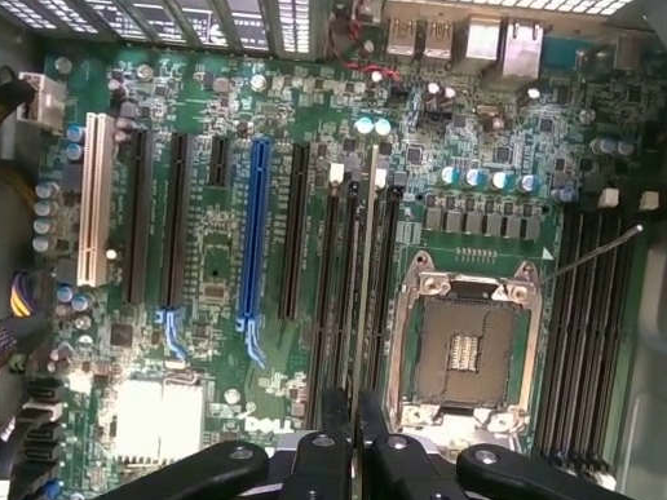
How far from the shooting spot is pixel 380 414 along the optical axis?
0.449ft

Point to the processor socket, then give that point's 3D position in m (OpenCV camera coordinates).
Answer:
(462, 346), at (0.068, 0.051, 0.271)

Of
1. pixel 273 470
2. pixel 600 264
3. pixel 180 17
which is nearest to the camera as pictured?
pixel 273 470

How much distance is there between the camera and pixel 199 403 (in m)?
0.257

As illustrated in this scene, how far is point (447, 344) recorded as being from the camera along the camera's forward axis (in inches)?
10.64

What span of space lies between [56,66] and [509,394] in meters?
0.290

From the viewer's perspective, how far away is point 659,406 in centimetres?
26.1

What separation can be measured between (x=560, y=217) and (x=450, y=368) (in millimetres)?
98

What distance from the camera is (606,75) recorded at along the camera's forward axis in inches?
10.49

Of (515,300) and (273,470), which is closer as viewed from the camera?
(273,470)

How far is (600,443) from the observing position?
27.8 cm

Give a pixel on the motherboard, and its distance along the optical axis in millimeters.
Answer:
(217, 102), 257 millimeters

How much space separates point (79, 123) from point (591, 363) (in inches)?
11.55

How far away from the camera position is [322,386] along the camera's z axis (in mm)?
266

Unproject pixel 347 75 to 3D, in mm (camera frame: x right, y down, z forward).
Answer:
(7, -88, 261)

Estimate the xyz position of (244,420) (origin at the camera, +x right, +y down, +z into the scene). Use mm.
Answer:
(-47, 91, 267)

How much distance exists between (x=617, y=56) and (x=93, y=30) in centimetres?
24.6

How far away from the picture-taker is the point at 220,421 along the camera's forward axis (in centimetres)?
26.6

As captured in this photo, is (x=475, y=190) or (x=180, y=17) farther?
(x=475, y=190)

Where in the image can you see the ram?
(366, 273)
